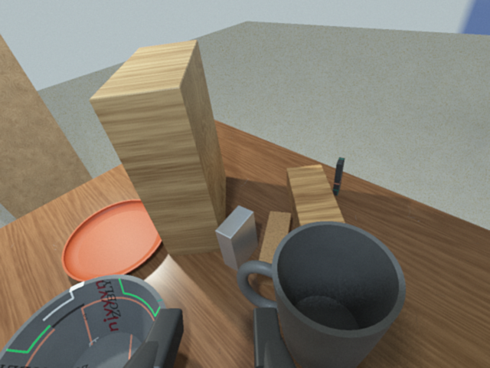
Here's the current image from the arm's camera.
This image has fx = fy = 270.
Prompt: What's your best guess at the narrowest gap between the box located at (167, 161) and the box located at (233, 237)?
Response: 1 cm

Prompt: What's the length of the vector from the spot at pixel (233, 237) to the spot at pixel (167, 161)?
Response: 10 cm

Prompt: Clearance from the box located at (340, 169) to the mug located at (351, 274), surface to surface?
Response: 15 cm

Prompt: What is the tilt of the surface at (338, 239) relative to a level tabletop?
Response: 88°

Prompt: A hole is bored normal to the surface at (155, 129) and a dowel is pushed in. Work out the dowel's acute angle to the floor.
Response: 0°

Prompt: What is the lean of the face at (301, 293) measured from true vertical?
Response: 4°

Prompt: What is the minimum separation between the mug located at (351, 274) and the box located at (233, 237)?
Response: 4 cm

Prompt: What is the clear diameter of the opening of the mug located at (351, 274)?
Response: 8 cm

